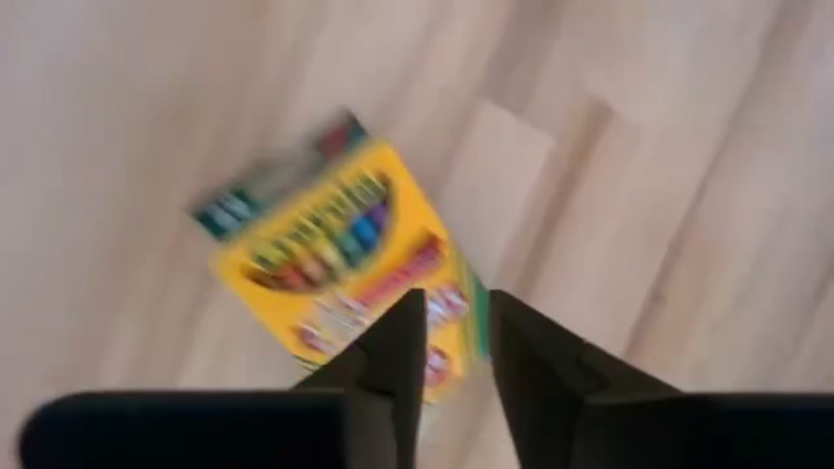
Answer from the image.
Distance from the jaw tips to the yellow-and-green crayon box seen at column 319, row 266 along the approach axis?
Roughly 3.6 centimetres.
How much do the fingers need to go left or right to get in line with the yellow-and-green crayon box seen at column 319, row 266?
Should be 4.5 centimetres left.
